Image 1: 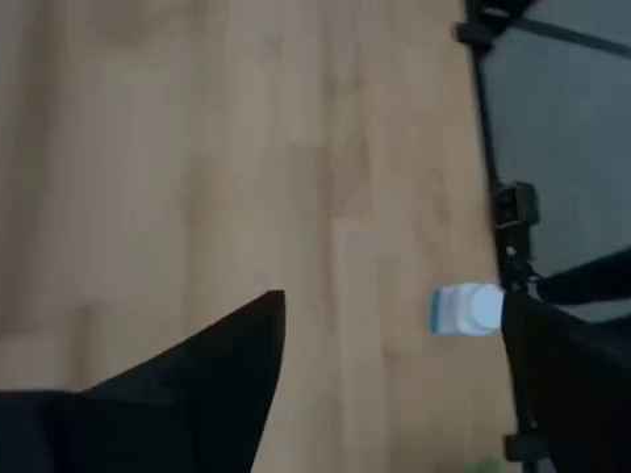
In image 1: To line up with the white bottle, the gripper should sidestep right.
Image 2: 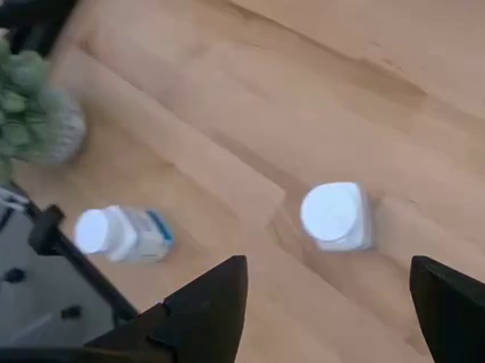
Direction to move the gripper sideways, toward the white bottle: left.
